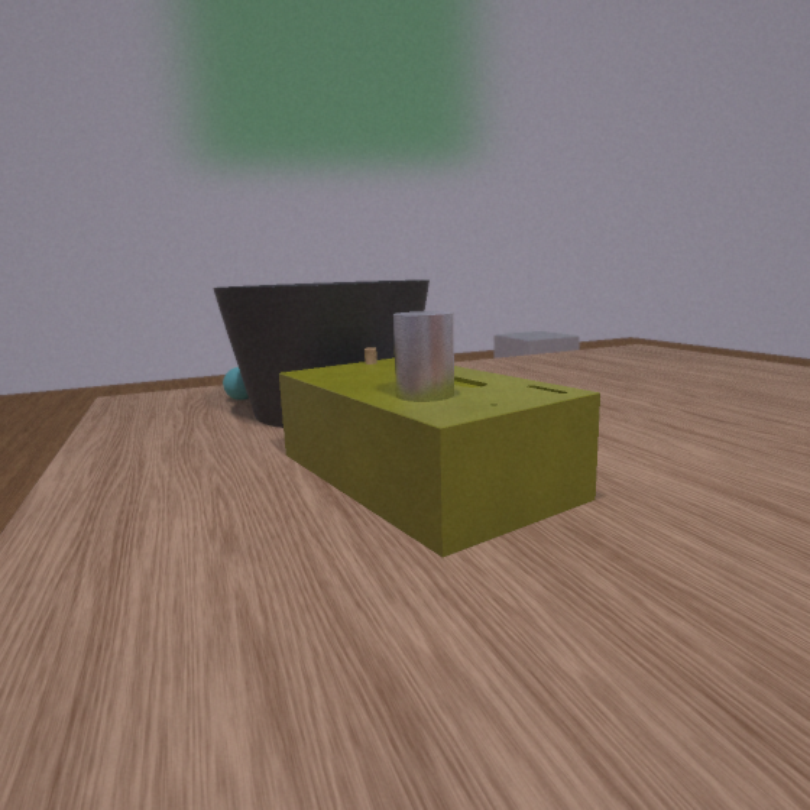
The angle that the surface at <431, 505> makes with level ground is 90°.
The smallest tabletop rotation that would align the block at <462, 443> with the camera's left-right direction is 56°.
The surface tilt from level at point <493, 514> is 90°.
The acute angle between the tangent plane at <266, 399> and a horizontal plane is 77°.
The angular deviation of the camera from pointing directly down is 77°.
